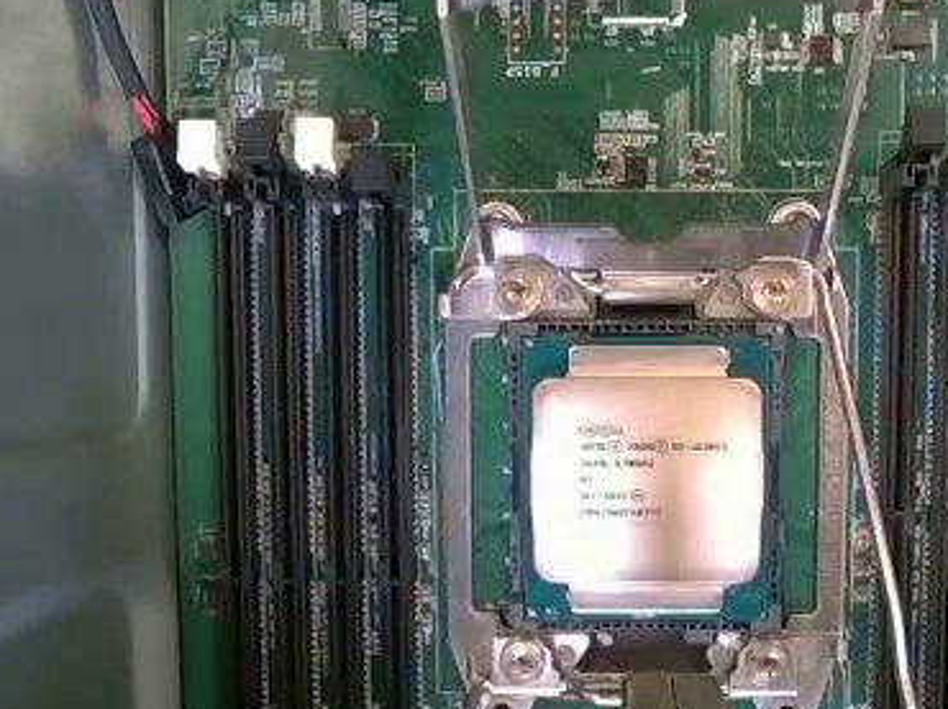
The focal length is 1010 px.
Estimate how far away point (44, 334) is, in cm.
15.7
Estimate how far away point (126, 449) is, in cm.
18.4
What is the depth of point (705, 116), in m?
0.19
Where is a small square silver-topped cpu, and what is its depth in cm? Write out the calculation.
Pixel: (649, 436)
Endpoints: (648, 346), (648, 613)
Size in pixels = 613 - 346 = 267 px
Actual size ~ 5.0 cm
Depth = focal length * actual size / size in pixels = 1010 * 5.0 / 267 = 18.9 cm
